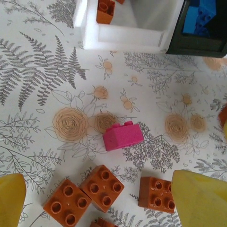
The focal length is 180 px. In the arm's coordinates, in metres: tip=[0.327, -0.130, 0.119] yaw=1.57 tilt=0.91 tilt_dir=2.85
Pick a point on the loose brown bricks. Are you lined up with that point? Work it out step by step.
Loose brown bricks: at (103, 181)
Going straight down, the gripper lands at: (67, 186)
Gap right in the image ≈ 0.035 m
Gap up in the image ≈ 0.004 m
Image right, in the arm's axes = (cos(yaw), sin(yaw)) = (cos(1.57), sin(1.57)) = (0.001, 1.000)
Image up, in the arm's axes = (-sin(yaw), cos(yaw)) = (-1.000, 0.001)
Move = gap right * image right + gap up * image up = 0.035 * (0.001, 1.000) + 0.004 * (-1.000, 0.001) = (-0.004, 0.035) m
New position = tip + move = (0.327, -0.130) + (-0.004, 0.035) = (0.323, -0.095) m
Length of the move = sqrt((-0.004)^2 + 0.035^2) = 0.035 m
Lined up (within 0.02 m)? 0.035 >= 0.02, so no
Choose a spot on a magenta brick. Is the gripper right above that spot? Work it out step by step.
Magenta brick: at (123, 135)
Going straight down, the gripper lands at: (67, 186)
Gap right in the image ≈ 0.053 m
Gap up in the image ≈ 0.048 m
Image right, in the arm's axes = (cos(yaw), sin(yaw)) = (cos(1.57), sin(1.57)) = (0.001, 1.000)
Image up, in the arm's axes = (-sin(yaw), cos(yaw)) = (-1.000, 0.001)
Move = gap right * image right + gap up * image up = 0.053 * (0.001, 1.000) + 0.048 * (-1.000, 0.001) = (-0.048, 0.053) m
New position = tip + move = (0.327, -0.130) + (-0.048, 0.053) = (0.279, -0.077) m
Length of the move = sqrt((-0.048)^2 + 0.053^2) = 0.072 m
Lined up (within 0.02 m)? 0.072 >= 0.02, so no
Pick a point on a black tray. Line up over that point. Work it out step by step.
Black tray: at (199, 46)
Going straight down, the gripper lands at: (67, 186)
Gap right in the image ≈ 0.185 m
Gap up in the image ≈ 0.191 m
Image right, in the arm's axes = (cos(yaw), sin(yaw)) = (cos(1.57), sin(1.57)) = (0.001, 1.000)
Image up, in the arm's axes = (-sin(yaw), cos(yaw)) = (-1.000, 0.001)
Move = gap right * image right + gap up * image up = 0.185 * (0.001, 1.000) + 0.191 * (-1.000, 0.001) = (-0.191, 0.185) m
New position = tip + move = (0.327, -0.130) + (-0.191, 0.185) = (0.136, 0.055) m
Length of the move = sqrt((-0.191)^2 + 0.185^2) = 0.266 m
Already lined up (within 0.02 m)? 0.266 >= 0.02, so no
